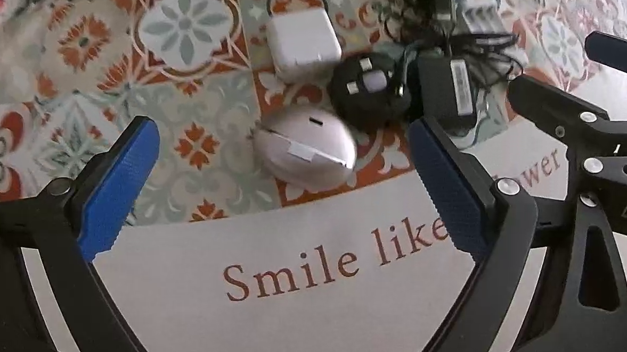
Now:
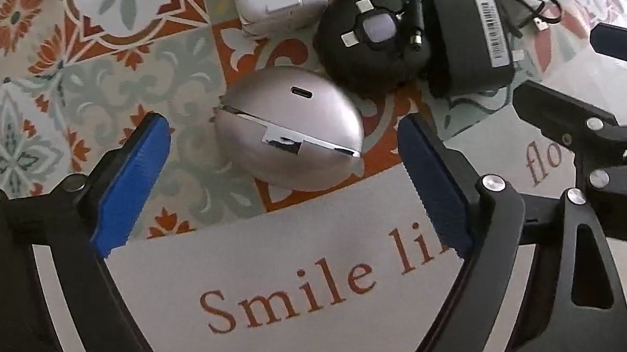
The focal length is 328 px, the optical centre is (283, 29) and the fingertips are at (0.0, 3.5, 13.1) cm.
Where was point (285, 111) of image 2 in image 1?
[303, 134]
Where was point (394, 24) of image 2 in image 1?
[386, 79]
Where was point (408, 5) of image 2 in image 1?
[398, 65]
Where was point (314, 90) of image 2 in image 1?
[324, 121]
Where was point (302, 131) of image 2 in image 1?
[316, 148]
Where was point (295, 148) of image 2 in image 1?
[310, 159]
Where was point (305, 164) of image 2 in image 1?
[316, 171]
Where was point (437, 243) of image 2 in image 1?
[408, 244]
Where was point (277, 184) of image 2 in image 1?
[294, 185]
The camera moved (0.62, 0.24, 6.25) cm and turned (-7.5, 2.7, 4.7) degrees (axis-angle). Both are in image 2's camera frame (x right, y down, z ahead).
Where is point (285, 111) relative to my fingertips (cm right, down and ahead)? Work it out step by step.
Same point in image 1: (303, 134)
Lens distortion: too large to triangulate
Estimated depth ≈ 12.6 cm
Right of the camera = (x - centre x) * depth / focal length = (285 - 283) * 12.6 / 328 = 0.1 cm
Down from the camera = (y - centre y) * depth / focal length = (111 - 29) * 12.6 / 328 = 3.2 cm
Offset = (right, down, depth) - fingertips = (0.1, 3.2, 12.6) - (0.0, 3.5, 13.1) = (0.1, -0.3, -0.5) cm
Is that point where the fingertips would close? yes
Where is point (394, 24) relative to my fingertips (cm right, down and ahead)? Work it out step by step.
Same point in image 1: (386, 79)
Lens distortion: too large to triangulate
Estimated depth ≈ 14.8 cm
Right of the camera ≈ 5.2 cm
Down from the camera ≈ -0.3 cm
Offset = (right, down, depth) - fingertips = (5.2, -0.3, 14.8) - (0.0, 3.5, 13.1) = (5.2, -3.8, 1.7) cm
Is that point where the fingertips would close? no
